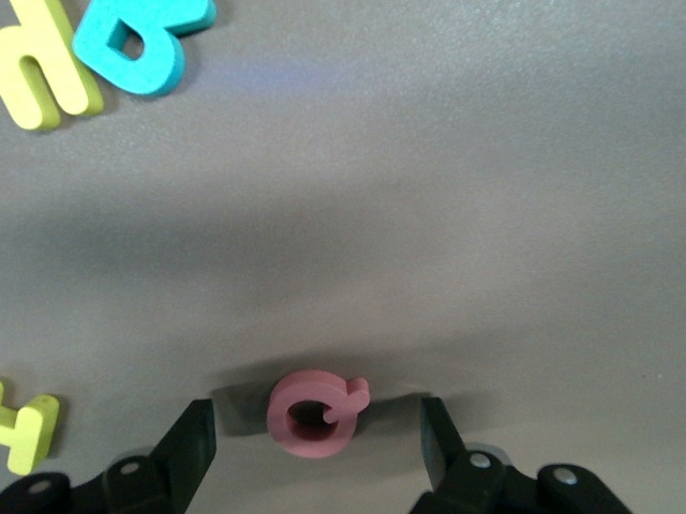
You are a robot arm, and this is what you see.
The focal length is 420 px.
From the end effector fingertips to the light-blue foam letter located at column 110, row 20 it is 5.7 inches.
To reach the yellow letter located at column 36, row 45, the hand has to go left.
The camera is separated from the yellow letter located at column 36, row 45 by 4.4 inches.
